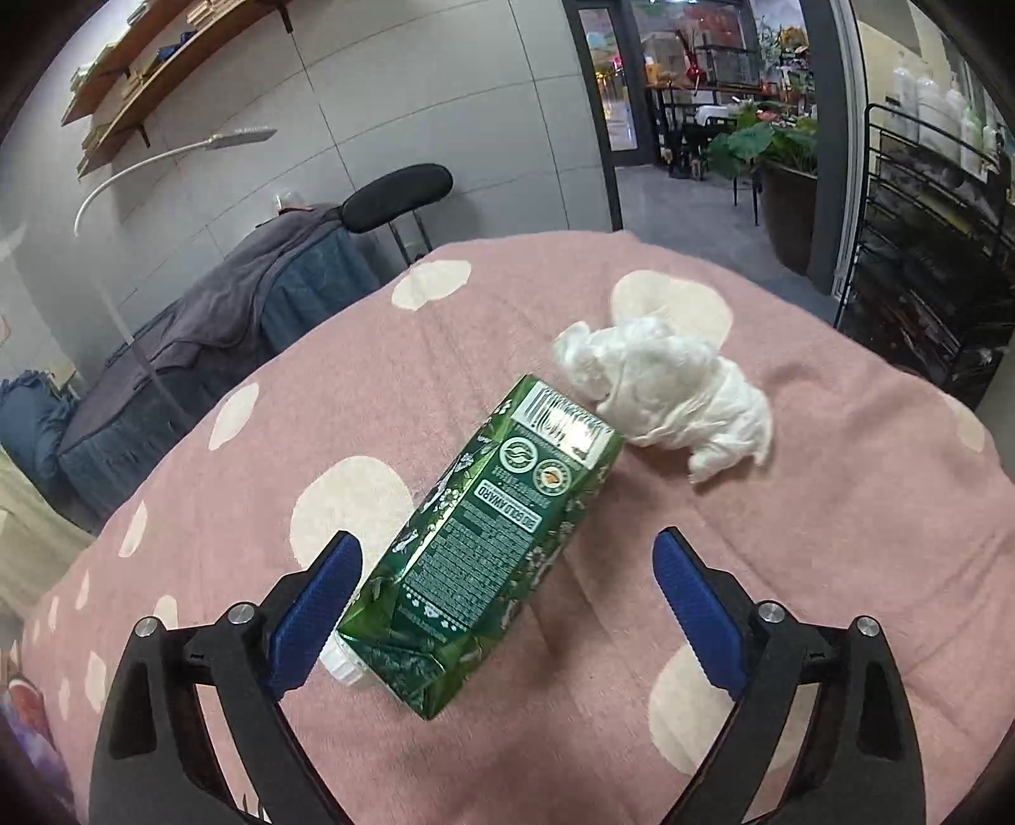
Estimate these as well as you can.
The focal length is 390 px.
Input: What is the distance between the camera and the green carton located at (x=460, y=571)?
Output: I'd estimate 4.4 inches.
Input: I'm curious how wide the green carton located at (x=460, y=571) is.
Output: Maybe 1.8 inches.
